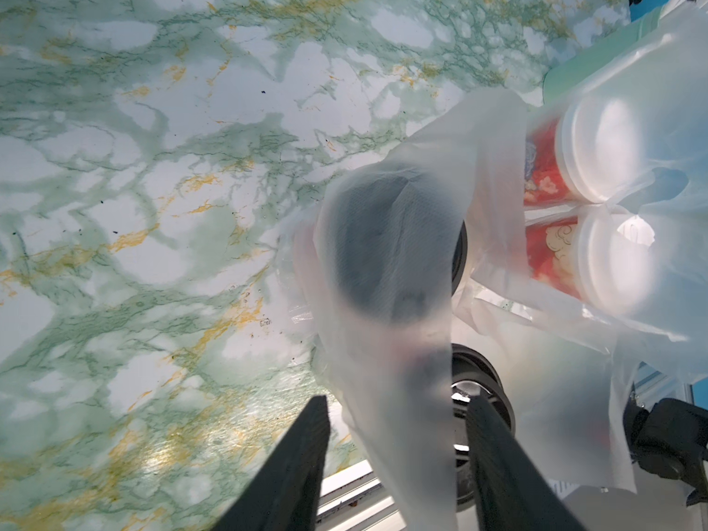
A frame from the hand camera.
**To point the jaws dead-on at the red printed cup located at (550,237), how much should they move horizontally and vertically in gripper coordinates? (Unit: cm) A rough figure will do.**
Right by 15 centimetres, then down by 5 centimetres.

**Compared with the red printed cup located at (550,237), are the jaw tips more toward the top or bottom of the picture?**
Bottom.

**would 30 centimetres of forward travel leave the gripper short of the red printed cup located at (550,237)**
No.

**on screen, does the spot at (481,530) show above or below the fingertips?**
Below.

